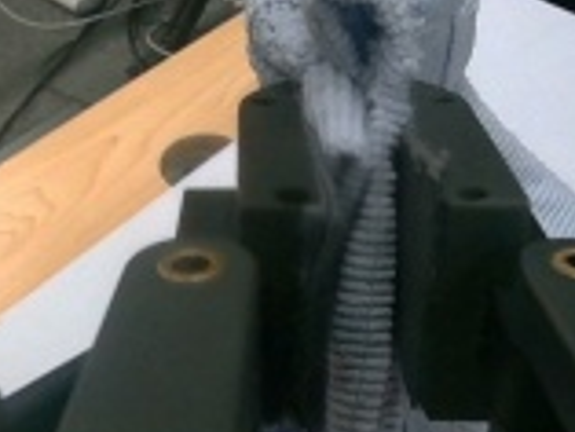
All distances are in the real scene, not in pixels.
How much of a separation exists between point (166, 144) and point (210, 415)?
0.406 metres

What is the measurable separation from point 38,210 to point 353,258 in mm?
349

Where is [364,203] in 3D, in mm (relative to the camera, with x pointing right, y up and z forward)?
(10, 2, 102)

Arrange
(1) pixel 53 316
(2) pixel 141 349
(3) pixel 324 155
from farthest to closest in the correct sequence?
1. (1) pixel 53 316
2. (3) pixel 324 155
3. (2) pixel 141 349

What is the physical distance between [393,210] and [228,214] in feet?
0.071

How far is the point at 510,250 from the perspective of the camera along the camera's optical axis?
0.289 feet

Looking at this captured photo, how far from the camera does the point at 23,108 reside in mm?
1452

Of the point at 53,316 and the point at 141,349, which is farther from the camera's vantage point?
the point at 53,316

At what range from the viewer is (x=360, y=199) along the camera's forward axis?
0.334 feet

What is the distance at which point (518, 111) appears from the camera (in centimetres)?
45.5

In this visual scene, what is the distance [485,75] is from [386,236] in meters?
0.400

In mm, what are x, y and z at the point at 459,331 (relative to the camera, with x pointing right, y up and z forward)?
(20, -13, 91)

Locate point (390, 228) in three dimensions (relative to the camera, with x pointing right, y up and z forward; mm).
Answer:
(13, -2, 102)

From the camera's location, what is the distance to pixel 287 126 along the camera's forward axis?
0.105 meters

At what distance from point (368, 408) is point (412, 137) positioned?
0.114ft

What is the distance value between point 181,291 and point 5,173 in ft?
1.279

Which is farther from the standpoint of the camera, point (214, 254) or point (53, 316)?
point (53, 316)

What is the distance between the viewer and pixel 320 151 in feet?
0.331

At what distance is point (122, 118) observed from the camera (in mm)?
473

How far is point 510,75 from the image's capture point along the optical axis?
0.478 meters

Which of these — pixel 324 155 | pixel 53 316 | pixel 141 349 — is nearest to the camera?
pixel 141 349

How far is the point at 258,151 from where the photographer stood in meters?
0.099
